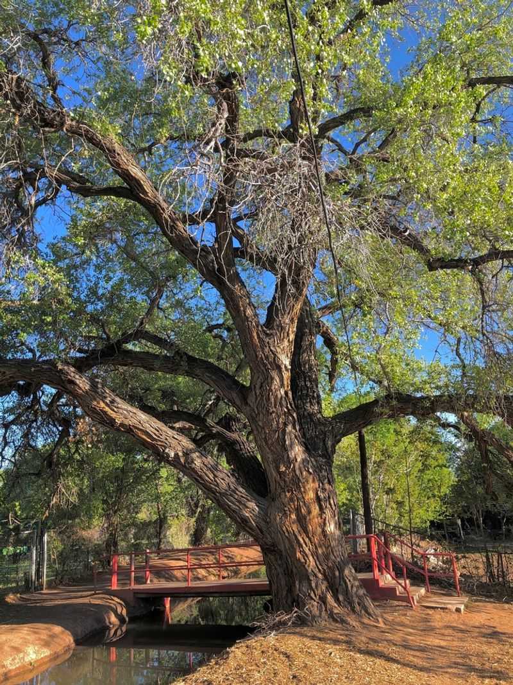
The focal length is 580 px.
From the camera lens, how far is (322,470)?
1024 cm

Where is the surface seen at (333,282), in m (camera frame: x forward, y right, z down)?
(11.72, 1.56, -1.21)

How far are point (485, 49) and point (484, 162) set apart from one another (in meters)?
2.42

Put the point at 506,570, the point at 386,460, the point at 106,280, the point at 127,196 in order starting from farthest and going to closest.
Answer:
the point at 386,460 → the point at 506,570 → the point at 106,280 → the point at 127,196

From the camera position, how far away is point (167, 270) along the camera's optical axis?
41.1 ft

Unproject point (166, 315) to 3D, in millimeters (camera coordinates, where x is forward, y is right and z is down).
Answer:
(13844, -2160, -646)

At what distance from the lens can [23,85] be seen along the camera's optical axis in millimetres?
9203

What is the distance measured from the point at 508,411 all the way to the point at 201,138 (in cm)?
732

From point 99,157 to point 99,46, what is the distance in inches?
72.9

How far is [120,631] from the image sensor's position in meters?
15.0

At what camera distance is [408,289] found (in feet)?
37.1

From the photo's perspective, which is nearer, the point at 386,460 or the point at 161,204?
the point at 161,204

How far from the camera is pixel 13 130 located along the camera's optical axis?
30.9ft

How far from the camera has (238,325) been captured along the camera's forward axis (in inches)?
412

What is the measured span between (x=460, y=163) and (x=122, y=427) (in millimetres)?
7667

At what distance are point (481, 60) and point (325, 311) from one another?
585 centimetres

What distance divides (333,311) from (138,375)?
202 inches

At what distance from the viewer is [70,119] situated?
9492mm

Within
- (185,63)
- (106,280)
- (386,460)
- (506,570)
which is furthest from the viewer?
(386,460)

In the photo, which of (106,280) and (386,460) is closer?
(106,280)

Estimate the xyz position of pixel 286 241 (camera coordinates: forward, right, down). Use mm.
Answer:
(8703, 450, -1518)

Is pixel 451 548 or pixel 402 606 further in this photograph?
pixel 451 548

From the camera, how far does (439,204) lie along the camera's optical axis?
10094mm
